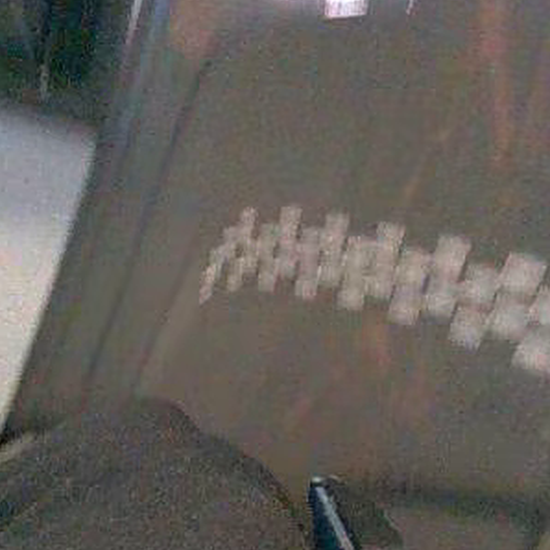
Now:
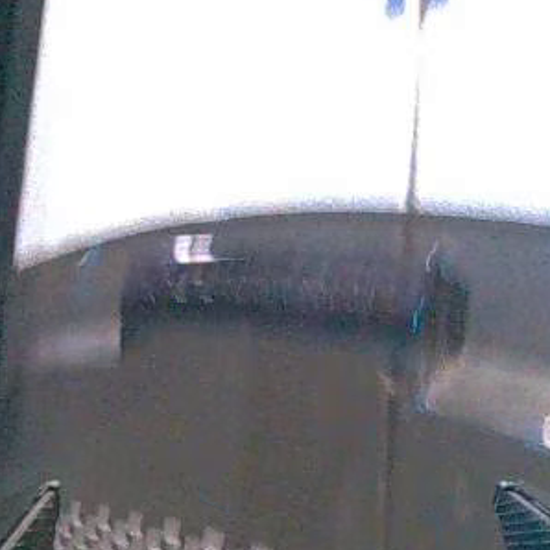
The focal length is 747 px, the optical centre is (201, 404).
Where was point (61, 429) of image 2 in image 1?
[269, 122]
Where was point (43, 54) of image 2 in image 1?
out of view
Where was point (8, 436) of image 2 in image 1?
[181, 128]
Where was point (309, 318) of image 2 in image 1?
out of view
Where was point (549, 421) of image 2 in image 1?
out of view
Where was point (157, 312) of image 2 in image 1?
out of view
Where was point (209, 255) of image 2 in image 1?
out of view
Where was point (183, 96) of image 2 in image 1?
out of view
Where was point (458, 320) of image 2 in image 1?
out of view
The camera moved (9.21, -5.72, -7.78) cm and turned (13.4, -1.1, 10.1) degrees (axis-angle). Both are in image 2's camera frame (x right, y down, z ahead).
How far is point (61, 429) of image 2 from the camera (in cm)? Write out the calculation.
Match in image 1: (269, 122)
Lens distortion: small
With the camera's turn undone = (269, 122) rotated by (-13.4, 1.1, -10.1) degrees = (246, 299)
Disparity in x = 246 − 61 = 185 px
Pixels from centre = 246 − 201 = 45 px
Depth = (focal length × move right − pixels from centre × move ahead) / disparity = (747 × 9.21 − 45 × (-7.78)) / 185 = (6879.87 − (-350.1)) / 185 = 7229.97 / 185 = 39.1 cm
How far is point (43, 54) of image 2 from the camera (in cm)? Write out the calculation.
Match in image 1: out of view, so can't triangulate
Estimated depth ≈ 63.6 cm
